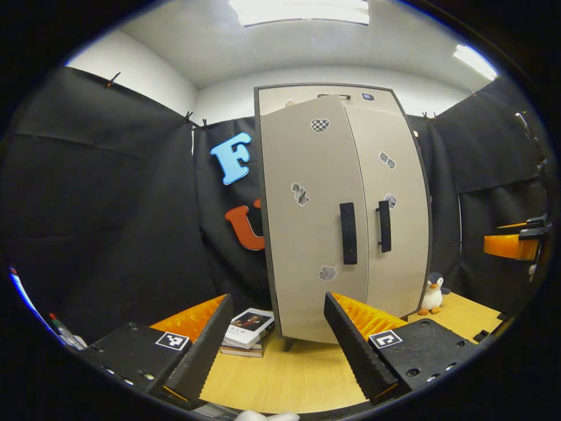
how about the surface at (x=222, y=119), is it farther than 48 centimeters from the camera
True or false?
true

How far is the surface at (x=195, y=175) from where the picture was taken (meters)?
1.016 meters

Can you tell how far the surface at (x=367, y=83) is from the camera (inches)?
50.8 inches

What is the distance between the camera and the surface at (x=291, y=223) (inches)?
17.2 inches

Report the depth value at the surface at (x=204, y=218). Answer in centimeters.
102.6 centimeters

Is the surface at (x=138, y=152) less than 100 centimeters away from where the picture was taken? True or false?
true

